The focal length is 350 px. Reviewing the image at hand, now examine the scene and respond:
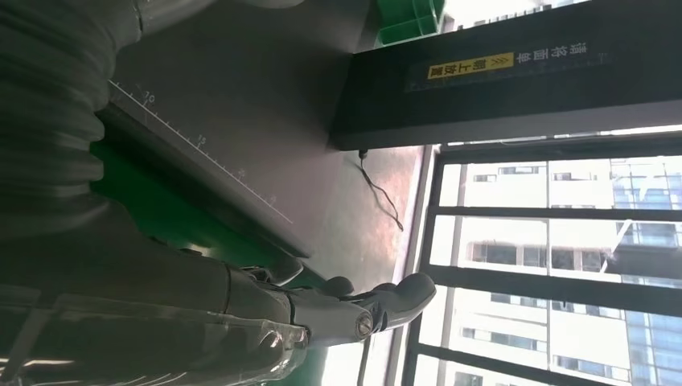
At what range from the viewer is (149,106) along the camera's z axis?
224 mm

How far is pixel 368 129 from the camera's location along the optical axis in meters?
0.387

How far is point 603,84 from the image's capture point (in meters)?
0.301

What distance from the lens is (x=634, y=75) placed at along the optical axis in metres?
0.293

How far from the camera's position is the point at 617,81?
0.975 ft

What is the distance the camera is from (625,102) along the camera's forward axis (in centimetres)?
28.6
